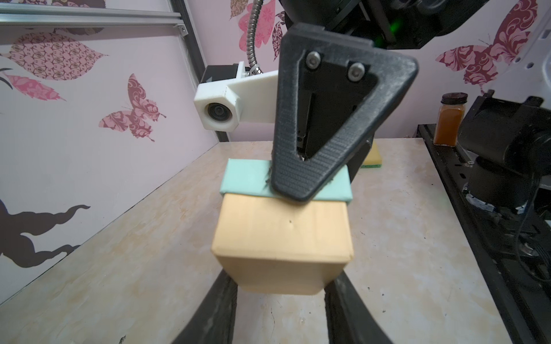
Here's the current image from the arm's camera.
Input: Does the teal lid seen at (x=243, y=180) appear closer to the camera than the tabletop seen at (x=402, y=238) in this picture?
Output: Yes.
